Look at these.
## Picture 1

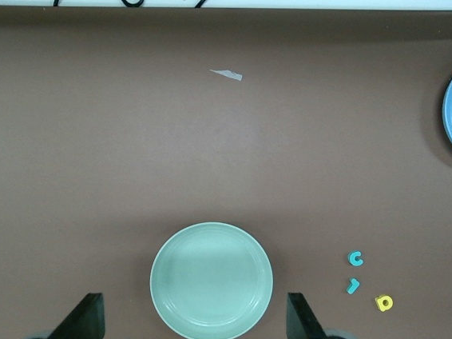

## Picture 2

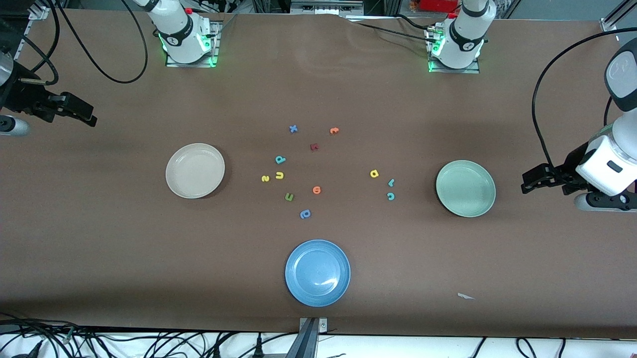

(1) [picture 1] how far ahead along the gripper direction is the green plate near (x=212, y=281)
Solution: Estimated 13.5 inches.
